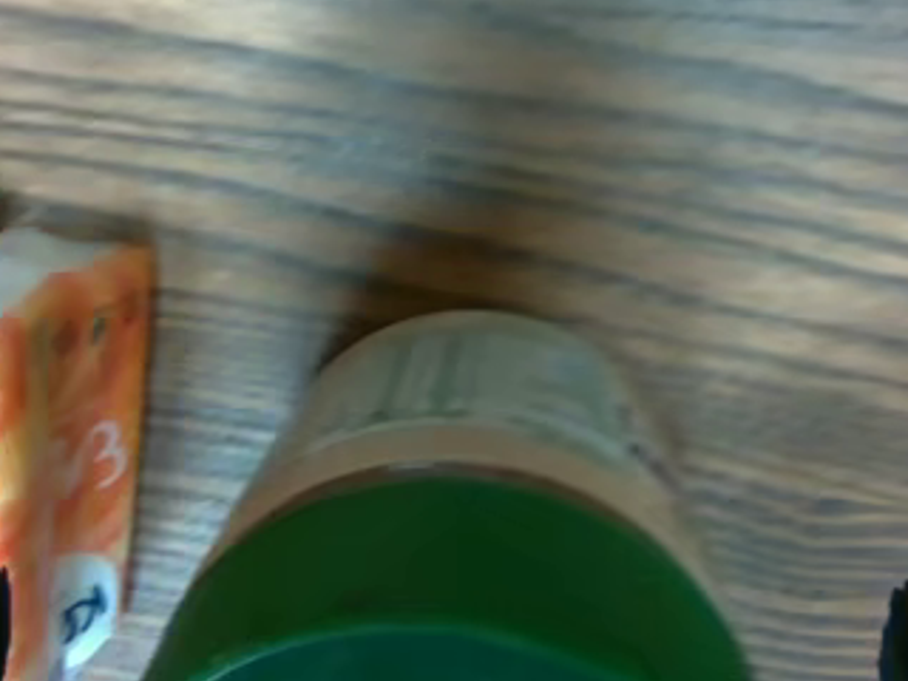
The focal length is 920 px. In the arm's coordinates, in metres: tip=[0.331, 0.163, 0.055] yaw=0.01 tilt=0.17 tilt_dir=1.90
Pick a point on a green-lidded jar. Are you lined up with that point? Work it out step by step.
Green-lidded jar: at (446, 634)
Spot straight below the gripper: (446, 618)
Gap right in the picture ~ 0.002 m
Gap up in the picture ~ 0.012 m
Picture right, in the arm's axes = (cos(yaw), sin(yaw)) = (cos(0.01), sin(0.01)) = (1.000, 0.010)
Picture up, in the arm's axes = (-sin(yaw), cos(yaw)) = (-0.010, 1.000)
Move = gap right * picture right + gap up * picture up = 0.002 * (1.000, 0.010) + 0.012 * (-0.010, 1.000) = (0.002, 0.012) m
Goal = tip + move = (0.331, 0.163) + (0.002, 0.012) = (0.333, 0.175) m
Length of the move = sqrt(0.002**2 + 0.012**2) = 0.012 m
Lined up (within 0.02 m)? 0.012 < 0.02, so yes
